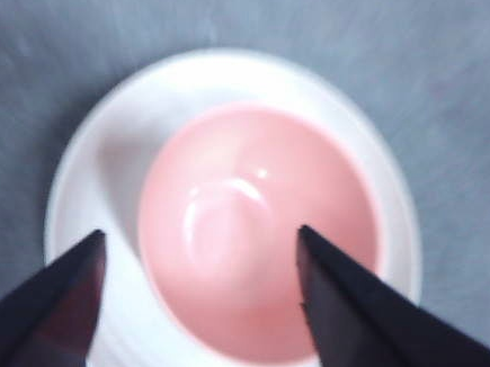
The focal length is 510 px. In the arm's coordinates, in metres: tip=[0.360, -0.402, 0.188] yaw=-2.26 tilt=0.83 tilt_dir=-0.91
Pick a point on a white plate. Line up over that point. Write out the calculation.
White plate: pixel (141, 350)
Where the gripper would land: (135, 307)
Error right in the picture ≈ 0.005 m
Error up in the picture ≈ -0.020 m
Picture right, in the arm's axes = (cos(yaw), sin(yaw)) = (cos(-2.26), sin(-2.26)) = (-0.636, -0.772)
Picture up, in the arm's axes = (-sin(yaw), cos(yaw)) = (0.772, -0.636)
Move = error right × picture right + error up × picture up = 0.005 × (-0.636, -0.772) + (-0.020) × (0.772, -0.636) = (-0.019, 0.009) m
Goal = tip + move = (0.360, -0.402) + (-0.019, 0.009) = (0.341, -0.393) m
Length of the move = √((-0.019)² + 0.009²) = 0.021 m
Lined up before the move (within 0.02 m)? 0.021 ≥ 0.02, so no
